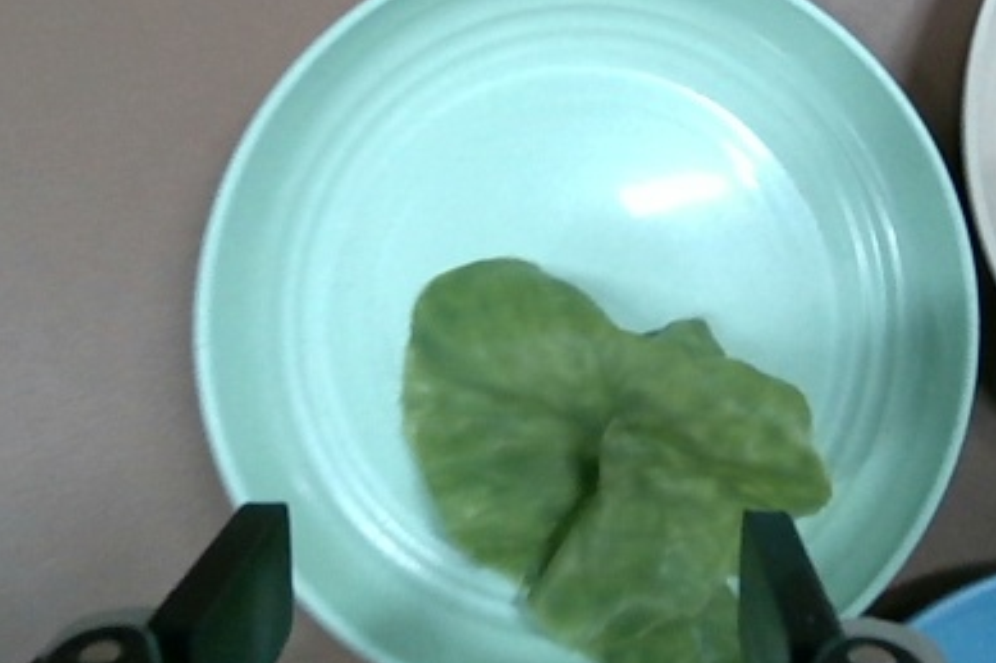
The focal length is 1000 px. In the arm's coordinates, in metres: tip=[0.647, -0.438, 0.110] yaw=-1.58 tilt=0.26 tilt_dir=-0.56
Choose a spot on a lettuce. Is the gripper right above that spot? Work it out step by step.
Lettuce: at (600, 472)
Spot straight below the gripper: (488, 487)
Gap right in the image ≈ 0.028 m
Gap up in the image ≈ 0.004 m
Image right, in the arm's axes = (cos(yaw), sin(yaw)) = (cos(-1.58), sin(-1.58)) = (-0.009, -1.000)
Image up, in the arm's axes = (-sin(yaw), cos(yaw)) = (1.000, -0.009)
Move = gap right * image right + gap up * image up = 0.028 * (-0.009, -1.000) + 0.004 * (1.000, -0.009) = (0.004, -0.028) m
Target = tip + move = (0.647, -0.438) + (0.004, -0.028) = (0.651, -0.466) m
Length of the move = sqrt(0.004^2 + (-0.028)^2) = 0.028 m
Lined up (within 0.02 m)? 0.028 >= 0.02, so no
